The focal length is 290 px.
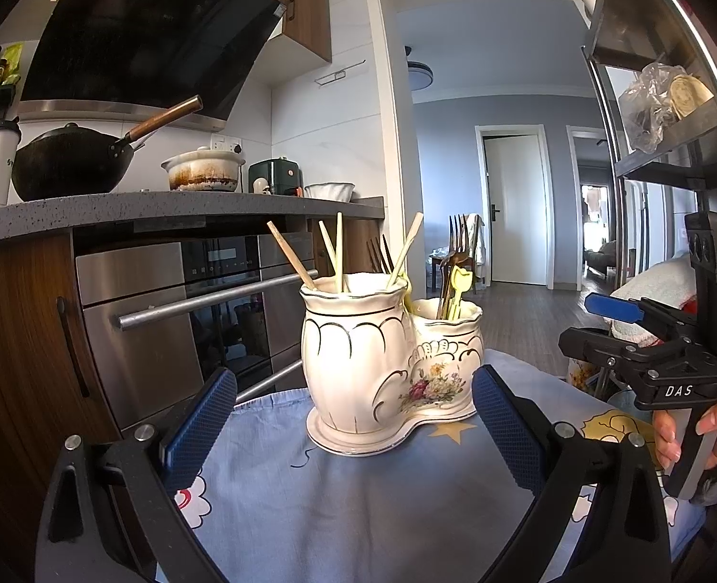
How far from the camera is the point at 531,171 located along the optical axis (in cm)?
301.9

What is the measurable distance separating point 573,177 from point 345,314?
384.9 centimetres

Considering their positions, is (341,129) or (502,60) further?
(502,60)

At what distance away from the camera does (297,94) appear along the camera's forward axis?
1199 millimetres

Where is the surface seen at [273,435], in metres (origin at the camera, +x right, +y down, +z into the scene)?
(-0.082, 0.139, 0.252)

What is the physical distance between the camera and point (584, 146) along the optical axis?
8.705ft

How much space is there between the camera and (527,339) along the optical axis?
173.8cm

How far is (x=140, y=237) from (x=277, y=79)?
4.075 feet

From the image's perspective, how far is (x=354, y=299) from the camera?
0.649ft

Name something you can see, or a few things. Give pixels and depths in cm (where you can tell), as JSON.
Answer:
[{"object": "blue patterned cloth", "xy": [355, 502], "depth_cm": 17.7}, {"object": "cream double-pot ceramic utensil holder", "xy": [384, 363], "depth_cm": 20.5}, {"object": "built-in oven", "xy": [173, 320]}, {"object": "metal shelf rack", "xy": [670, 146]}]

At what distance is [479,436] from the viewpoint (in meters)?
0.24

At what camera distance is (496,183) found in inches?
130.27

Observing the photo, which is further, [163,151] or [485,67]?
[485,67]

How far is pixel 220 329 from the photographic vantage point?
0.53 meters

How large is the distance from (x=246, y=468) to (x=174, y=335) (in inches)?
13.20

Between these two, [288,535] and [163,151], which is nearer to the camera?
[288,535]

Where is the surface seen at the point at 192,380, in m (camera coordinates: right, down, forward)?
(-0.310, 0.166, 0.469)

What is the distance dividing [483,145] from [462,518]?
3950mm
